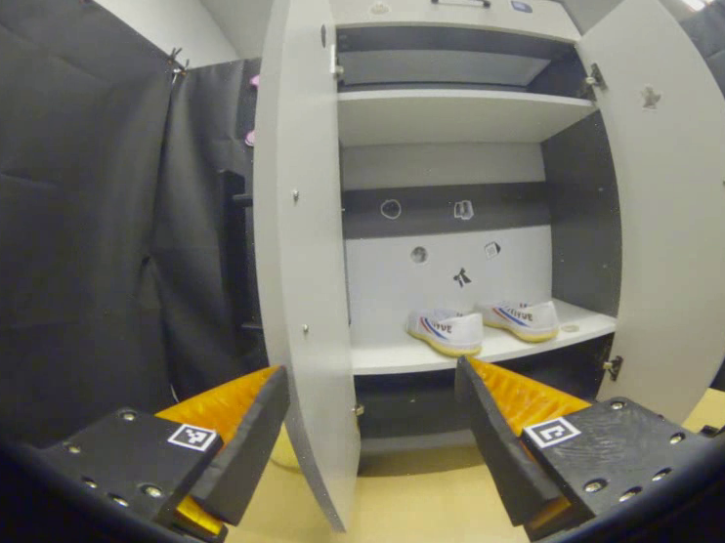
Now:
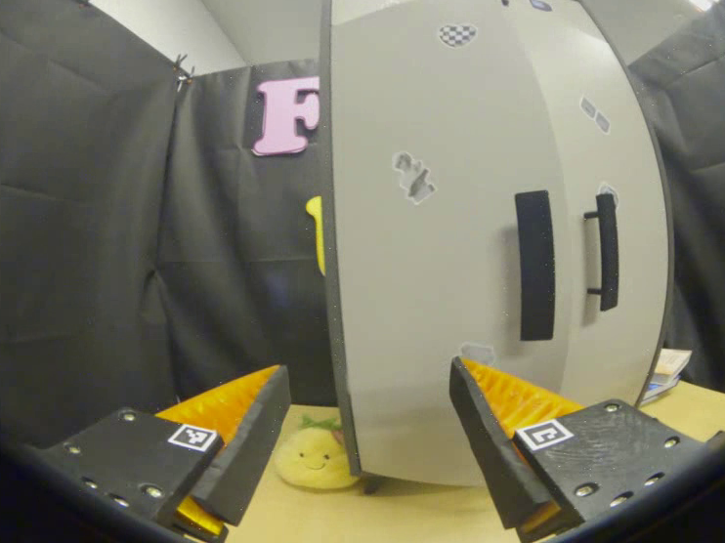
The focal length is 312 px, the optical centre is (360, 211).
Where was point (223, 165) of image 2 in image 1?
[217, 155]
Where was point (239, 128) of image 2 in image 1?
[232, 120]
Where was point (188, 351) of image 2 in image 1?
[181, 335]
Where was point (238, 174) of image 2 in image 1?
[232, 164]
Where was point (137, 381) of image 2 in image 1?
[132, 365]
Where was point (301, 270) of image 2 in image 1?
hidden
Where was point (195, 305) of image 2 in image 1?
[189, 292]
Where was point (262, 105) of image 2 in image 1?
[255, 98]
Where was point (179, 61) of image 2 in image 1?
[174, 54]
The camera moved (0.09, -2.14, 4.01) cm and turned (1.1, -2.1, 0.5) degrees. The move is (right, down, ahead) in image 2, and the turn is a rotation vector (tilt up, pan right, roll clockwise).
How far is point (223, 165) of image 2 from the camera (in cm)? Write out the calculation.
Same point in image 1: (217, 155)
Lens distortion: too large to triangulate
Estimated depth ≈ 109.9 cm
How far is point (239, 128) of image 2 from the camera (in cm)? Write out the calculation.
Same point in image 1: (232, 120)
Lens distortion: too large to triangulate
Estimated depth ≈ 114.5 cm
